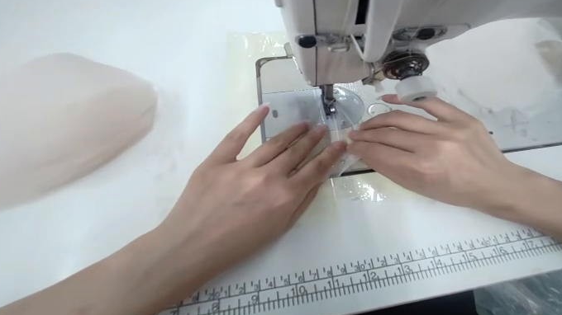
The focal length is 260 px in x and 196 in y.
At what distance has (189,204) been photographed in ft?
0.619

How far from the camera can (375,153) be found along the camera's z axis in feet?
0.596

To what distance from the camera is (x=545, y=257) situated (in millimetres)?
183

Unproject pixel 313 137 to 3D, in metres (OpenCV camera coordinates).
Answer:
(0.028, -0.023, 0.228)

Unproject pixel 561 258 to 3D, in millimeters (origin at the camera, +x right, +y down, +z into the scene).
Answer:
(215, 106, 181)

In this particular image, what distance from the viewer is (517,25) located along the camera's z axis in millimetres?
231

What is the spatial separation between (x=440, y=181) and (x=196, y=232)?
15.1 centimetres

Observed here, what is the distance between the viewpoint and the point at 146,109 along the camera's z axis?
27.2 centimetres

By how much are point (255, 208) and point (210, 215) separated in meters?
0.027

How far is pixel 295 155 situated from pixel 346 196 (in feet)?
0.213

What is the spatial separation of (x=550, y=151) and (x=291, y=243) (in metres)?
0.261

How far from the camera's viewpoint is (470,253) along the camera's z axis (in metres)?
0.194

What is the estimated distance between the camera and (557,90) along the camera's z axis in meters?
0.216

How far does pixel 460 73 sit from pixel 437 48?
47mm

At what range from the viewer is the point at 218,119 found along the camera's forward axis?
10.59 inches

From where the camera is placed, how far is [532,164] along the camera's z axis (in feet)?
0.679

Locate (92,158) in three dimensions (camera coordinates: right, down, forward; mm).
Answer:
(-144, -3, 253)
